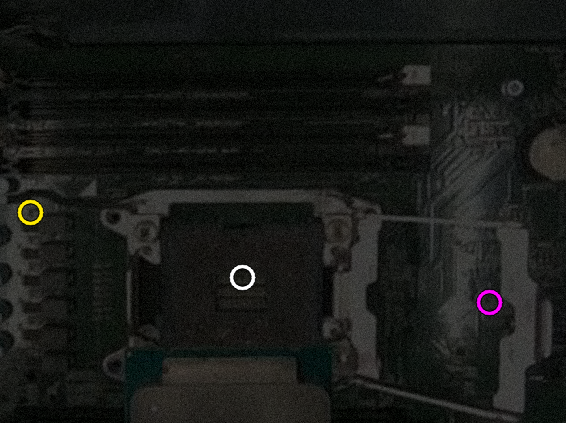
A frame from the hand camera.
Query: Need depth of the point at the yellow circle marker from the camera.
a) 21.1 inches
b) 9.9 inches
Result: b) 9.9 inches
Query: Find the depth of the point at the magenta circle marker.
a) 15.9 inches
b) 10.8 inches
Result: b) 10.8 inches
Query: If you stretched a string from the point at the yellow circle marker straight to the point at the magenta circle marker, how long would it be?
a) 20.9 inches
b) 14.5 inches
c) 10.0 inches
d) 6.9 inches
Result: d) 6.9 inches
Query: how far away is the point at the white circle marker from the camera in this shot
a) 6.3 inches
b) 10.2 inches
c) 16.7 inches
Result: b) 10.2 inches
